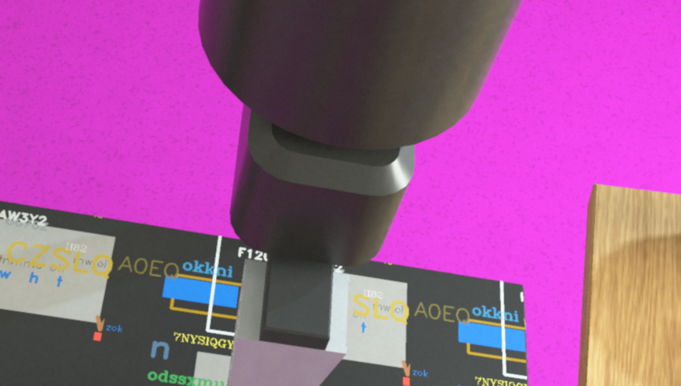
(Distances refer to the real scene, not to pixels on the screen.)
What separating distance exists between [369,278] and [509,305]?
0.153 feet

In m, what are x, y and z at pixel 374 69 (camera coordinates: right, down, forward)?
(0.006, -0.023, 0.216)

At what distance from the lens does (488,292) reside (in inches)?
14.60

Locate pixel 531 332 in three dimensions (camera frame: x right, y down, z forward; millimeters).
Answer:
(257, 188, 1548)

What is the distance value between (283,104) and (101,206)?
1.489m

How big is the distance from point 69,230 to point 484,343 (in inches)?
5.24

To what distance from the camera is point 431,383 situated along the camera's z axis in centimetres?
34.8

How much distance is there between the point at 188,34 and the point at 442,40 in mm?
1692

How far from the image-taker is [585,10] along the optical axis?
1885mm

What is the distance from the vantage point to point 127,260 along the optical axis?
1.145ft

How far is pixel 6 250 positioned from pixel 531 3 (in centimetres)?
164.1

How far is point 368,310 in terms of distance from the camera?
0.357m

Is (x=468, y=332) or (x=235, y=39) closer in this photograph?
(x=235, y=39)

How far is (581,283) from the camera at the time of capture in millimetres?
1590

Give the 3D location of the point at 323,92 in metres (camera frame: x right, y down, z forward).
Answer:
(-0.003, -0.019, 0.222)

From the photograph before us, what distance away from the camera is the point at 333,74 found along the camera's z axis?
218mm

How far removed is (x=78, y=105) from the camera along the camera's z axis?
1.787 m

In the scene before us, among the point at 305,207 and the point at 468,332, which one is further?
the point at 468,332

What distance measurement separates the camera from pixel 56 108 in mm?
1784

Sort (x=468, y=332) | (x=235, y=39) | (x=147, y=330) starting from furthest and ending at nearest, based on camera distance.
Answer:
(x=468, y=332) > (x=147, y=330) > (x=235, y=39)

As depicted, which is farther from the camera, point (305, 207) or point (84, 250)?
point (84, 250)

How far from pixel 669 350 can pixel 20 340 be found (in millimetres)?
492

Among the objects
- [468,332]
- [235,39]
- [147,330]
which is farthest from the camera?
[468,332]
